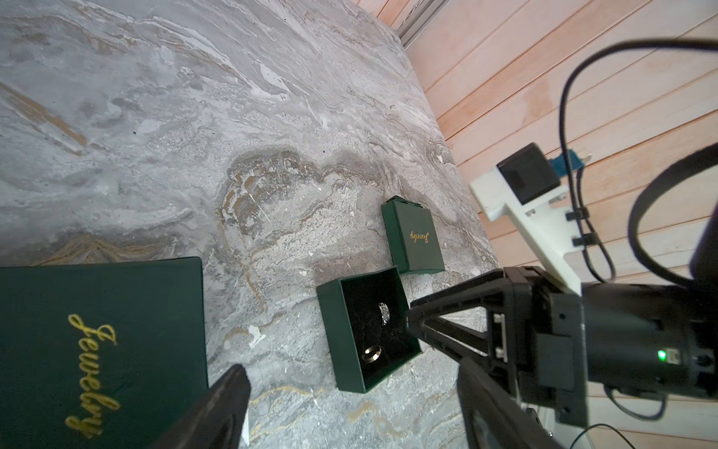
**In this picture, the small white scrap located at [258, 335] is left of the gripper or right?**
left

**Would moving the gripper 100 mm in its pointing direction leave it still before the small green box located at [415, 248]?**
yep

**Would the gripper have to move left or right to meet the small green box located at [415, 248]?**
right

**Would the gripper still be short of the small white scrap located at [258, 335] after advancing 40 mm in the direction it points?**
yep

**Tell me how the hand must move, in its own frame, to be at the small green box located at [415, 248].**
right: 76 mm, down: 70 mm, forward: 201 mm

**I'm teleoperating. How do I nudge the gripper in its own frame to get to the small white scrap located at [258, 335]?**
left: 67 mm, down: 55 mm, forward: 65 mm

